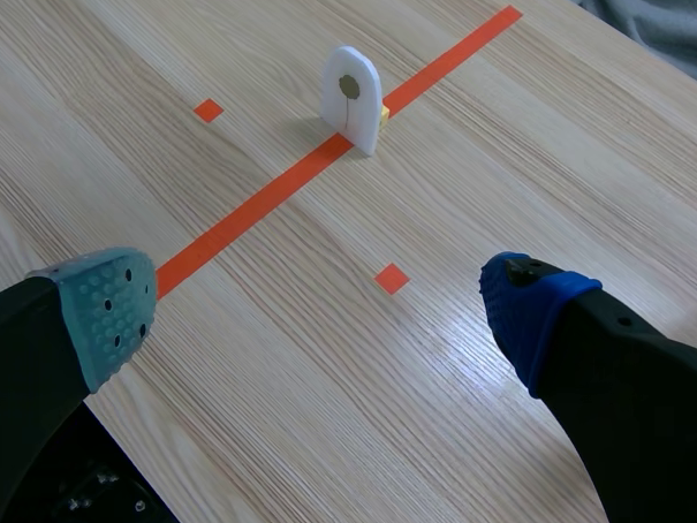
- Which is further into the scene, the spot at (597, 0) or the spot at (332, 401)? Tell me briefly.
- The spot at (597, 0) lies farther out.
- distance from camera to the spot at (1, 328) in cm? Tell me briefly.
- 7.4 cm or so.
- the depth at the spot at (605, 95) in cm? Tell me briefly.
- Somewhere near 43.3 cm.
